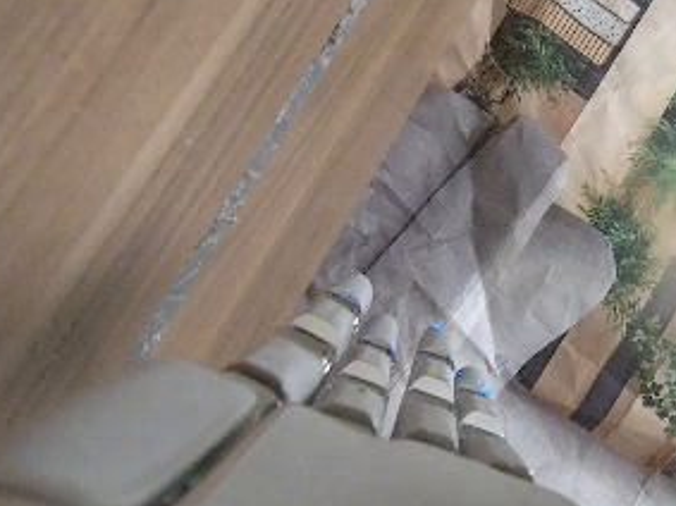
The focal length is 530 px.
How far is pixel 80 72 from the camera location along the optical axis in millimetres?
161

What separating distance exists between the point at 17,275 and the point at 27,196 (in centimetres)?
2.5

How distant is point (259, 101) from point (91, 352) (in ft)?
0.379

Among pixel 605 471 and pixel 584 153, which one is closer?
pixel 605 471

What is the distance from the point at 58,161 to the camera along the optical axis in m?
0.170

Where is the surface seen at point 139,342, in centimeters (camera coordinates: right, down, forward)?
(-8.4, 3.9, 26.8)

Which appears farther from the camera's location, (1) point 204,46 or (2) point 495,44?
(2) point 495,44

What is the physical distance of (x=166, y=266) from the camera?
253 millimetres

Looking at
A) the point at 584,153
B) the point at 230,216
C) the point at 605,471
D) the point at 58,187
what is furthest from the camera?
the point at 584,153

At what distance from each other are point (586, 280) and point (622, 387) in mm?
106

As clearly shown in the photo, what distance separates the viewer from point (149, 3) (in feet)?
0.555

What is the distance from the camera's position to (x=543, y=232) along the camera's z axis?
20.01 inches

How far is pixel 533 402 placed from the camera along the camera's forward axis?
48.1cm

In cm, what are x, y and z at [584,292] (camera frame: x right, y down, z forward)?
(24.6, 3.5, 49.0)

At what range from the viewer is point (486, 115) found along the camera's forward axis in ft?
1.804

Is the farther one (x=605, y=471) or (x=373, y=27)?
(x=605, y=471)

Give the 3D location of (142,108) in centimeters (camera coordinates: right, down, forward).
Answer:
(-5.6, -3.9, 18.9)

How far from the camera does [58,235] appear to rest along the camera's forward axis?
0.185 metres

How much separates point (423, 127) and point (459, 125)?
0.038 meters

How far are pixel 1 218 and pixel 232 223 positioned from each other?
134 mm

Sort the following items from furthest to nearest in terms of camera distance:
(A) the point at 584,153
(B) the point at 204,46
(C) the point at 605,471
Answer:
1. (A) the point at 584,153
2. (C) the point at 605,471
3. (B) the point at 204,46

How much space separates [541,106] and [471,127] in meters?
0.076

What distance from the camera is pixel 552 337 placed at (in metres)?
0.489
